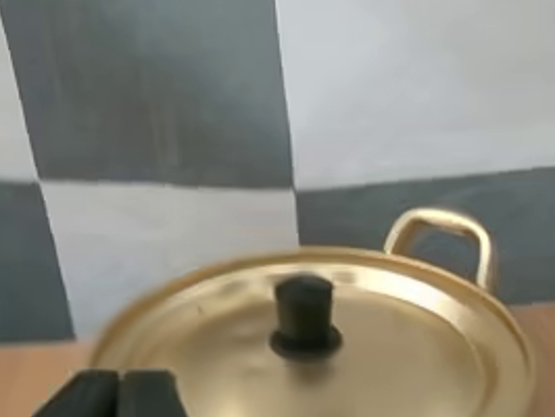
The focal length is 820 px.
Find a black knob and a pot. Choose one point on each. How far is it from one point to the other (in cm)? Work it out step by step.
Black knob: at (307, 334), depth ≈ 30.7 cm
Pot: at (357, 382), depth ≈ 29.4 cm
Gap in the image plane ≈ 2.3 cm
Depth gap = 30.7 − 29.4 = 1.3 cm
Distance = √(gap in the image plane² + depth gap²) = √(2.3² + 1.3²) = 2.6 cm
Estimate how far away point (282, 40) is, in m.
0.448
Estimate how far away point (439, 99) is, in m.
0.452
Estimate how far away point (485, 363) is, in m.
0.304
